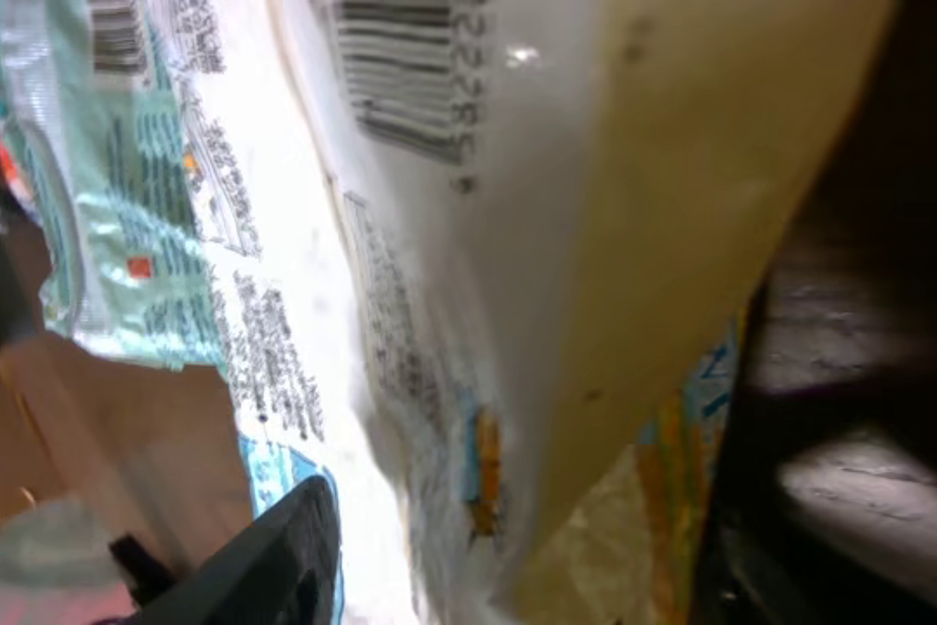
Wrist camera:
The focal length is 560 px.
The hand-frame displacement from the fingertips to the black printed barcode at (117, 28) is 8.7 cm to the left, 7.7 cm up and 6.8 cm forward.
The separation between the fingertips and the teal packet at (78, 96) measures 13.5 cm.
